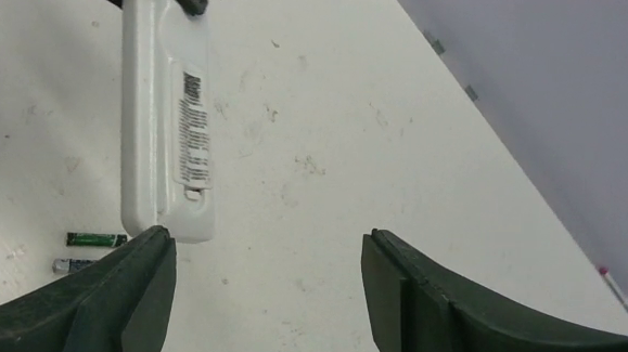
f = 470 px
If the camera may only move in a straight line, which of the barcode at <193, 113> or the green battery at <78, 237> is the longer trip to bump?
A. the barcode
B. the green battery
B
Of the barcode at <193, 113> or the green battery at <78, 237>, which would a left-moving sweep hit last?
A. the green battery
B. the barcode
A
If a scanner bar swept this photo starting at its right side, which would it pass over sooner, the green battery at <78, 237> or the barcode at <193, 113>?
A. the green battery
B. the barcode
B
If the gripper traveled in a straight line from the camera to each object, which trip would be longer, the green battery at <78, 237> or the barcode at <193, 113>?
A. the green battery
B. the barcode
A
